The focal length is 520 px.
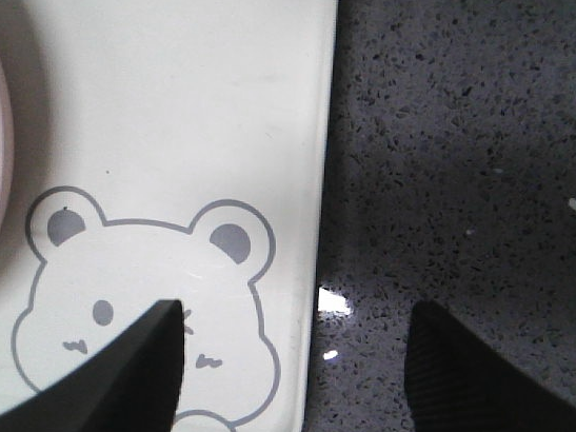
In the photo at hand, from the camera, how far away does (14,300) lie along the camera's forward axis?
0.222m

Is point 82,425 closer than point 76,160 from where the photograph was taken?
Yes

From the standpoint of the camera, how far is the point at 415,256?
0.195 metres

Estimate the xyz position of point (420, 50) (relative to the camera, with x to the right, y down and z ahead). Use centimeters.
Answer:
(4.8, -6.1, 18.9)

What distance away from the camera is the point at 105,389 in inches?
3.13

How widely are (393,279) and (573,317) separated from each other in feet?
0.212

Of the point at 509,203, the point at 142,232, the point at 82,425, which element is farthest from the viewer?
the point at 142,232

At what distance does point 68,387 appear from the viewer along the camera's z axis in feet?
0.263

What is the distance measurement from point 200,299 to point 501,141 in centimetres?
12.9

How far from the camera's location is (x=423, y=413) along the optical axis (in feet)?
0.351

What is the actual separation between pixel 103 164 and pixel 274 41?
0.274ft

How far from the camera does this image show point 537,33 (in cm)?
18.1

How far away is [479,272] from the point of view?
0.629 feet

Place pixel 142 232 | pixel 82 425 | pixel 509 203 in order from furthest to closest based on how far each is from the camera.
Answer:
pixel 142 232, pixel 509 203, pixel 82 425

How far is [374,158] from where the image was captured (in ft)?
0.639

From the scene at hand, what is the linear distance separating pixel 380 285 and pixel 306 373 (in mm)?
44

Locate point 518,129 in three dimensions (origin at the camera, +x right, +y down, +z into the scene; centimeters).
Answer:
(8.2, -3.1, 18.5)

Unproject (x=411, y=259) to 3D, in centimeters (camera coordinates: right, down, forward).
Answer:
(4.6, 1.6, 19.6)

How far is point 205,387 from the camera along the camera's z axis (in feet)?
0.694

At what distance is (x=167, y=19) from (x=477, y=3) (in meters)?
0.115

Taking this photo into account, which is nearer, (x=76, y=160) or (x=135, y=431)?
(x=135, y=431)

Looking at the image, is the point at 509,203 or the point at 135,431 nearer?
the point at 135,431

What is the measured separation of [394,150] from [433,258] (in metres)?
0.043
